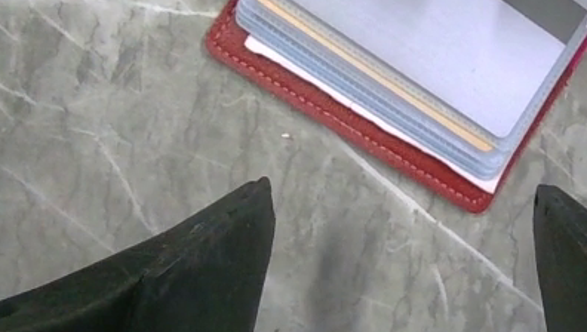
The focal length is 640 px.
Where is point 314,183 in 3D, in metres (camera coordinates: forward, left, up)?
(0.214, -0.008, -0.005)

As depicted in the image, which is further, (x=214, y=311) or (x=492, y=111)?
(x=492, y=111)

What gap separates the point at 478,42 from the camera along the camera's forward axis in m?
0.186

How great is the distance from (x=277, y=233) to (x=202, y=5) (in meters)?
0.077

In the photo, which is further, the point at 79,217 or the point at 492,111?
the point at 79,217

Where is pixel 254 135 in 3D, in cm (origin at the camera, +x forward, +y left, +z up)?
(21.3, 1.2, 1.0)

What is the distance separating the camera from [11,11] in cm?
21.3

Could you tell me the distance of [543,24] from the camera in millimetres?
184

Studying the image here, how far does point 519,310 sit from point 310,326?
0.072 metres

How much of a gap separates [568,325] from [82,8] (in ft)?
0.558

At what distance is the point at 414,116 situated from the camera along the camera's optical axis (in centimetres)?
19.3

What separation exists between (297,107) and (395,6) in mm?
45

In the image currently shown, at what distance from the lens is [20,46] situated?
0.703 ft

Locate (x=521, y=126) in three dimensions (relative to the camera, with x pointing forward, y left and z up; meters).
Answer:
(0.189, -0.070, 0.012)

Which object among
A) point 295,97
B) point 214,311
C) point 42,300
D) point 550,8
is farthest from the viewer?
point 295,97

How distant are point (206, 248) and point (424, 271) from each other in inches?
4.78

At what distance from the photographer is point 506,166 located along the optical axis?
0.204 meters

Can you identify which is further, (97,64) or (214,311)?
(97,64)

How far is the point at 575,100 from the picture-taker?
20.1 centimetres

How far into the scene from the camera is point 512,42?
0.607 ft

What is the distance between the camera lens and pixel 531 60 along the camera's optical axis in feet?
0.608

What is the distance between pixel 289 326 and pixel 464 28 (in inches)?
4.48

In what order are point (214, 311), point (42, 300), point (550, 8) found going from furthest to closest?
1. point (550, 8)
2. point (214, 311)
3. point (42, 300)
